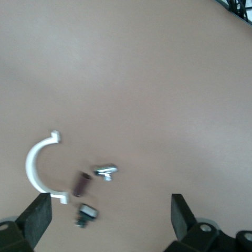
Question: Given the spot at x=173, y=222 and the spot at x=88, y=130, return the one farther from the camera.
Answer: The spot at x=88, y=130

Question: If I'm looking through this camera, how far away is the white curved clip at x=31, y=166?
Answer: 54.2 cm

Question: Estimate, in the real 3D scene, the distance from the spot at x=135, y=181 to the white curved clip at x=31, y=166.
Answer: 28.5 cm

Question: Compute the norm of the vector from the spot at x=115, y=142 to the spot at x=243, y=220.
Answer: 42.4 cm

Question: Distance of the spot at x=135, y=181 from the lens?
Answer: 55.9 cm

Question: Estimate the camera's range to the spot at x=115, y=142.
Answer: 54.6 cm

